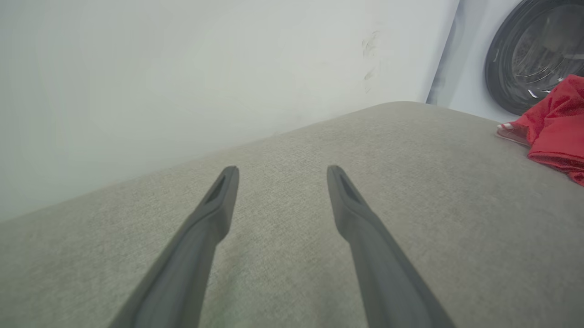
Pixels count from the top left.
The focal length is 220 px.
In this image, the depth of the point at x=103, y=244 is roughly 155mm.
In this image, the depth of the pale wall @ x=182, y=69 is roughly 383mm.
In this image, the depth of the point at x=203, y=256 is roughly 69mm.
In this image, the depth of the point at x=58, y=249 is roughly 151mm.
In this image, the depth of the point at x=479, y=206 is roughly 196mm.
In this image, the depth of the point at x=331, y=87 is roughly 627mm.
